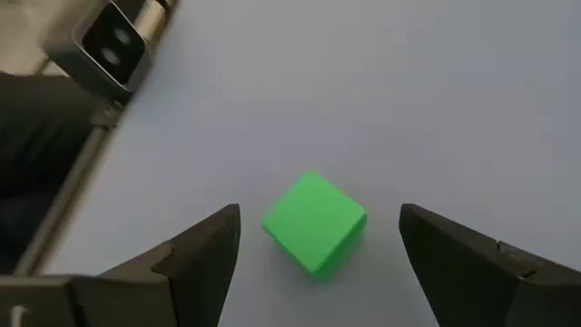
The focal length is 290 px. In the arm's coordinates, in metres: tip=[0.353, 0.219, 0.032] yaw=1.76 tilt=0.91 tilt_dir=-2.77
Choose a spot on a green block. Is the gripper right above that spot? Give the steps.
Green block: at (315, 223)
Spot straight below the gripper: (324, 225)
Offset right in the image ≈ -0.004 m
Offset up in the image ≈ 0.001 m
Image right, in the arm's axes = (cos(yaw), sin(yaw)) = (cos(1.76), sin(1.76)) = (-0.188, 0.982)
Image up, in the arm's axes = (-sin(yaw), cos(yaw)) = (-0.982, -0.188)
Move = offset right · image right + offset up · image up = -0.004 · (-0.188, 0.982) + 0.001 · (-0.982, -0.188) = (0.000, -0.004) m
New position = tip + move = (0.353, 0.219) + (0.000, -0.004) = (0.353, 0.215) m
Length of the move = √(0.000² + (-0.004)²) = 0.004 m
Lined up (within 0.02 m)? 0.004 < 0.02, so yes
